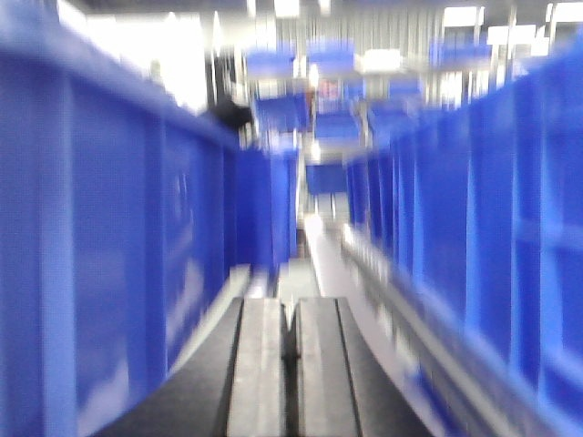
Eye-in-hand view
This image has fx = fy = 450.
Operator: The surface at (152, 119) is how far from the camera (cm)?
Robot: The depth is 24.3 centimetres.
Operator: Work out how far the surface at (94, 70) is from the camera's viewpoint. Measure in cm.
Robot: It's roughly 16.8 centimetres from the lens.
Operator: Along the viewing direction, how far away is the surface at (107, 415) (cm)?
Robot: Close to 19.6 centimetres.
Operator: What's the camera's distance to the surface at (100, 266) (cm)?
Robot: 19.3 centimetres, roughly.
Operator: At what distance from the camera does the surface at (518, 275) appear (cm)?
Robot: About 24.7 centimetres from the camera.
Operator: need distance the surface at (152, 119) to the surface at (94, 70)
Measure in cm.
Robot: Just about 7.6 centimetres.
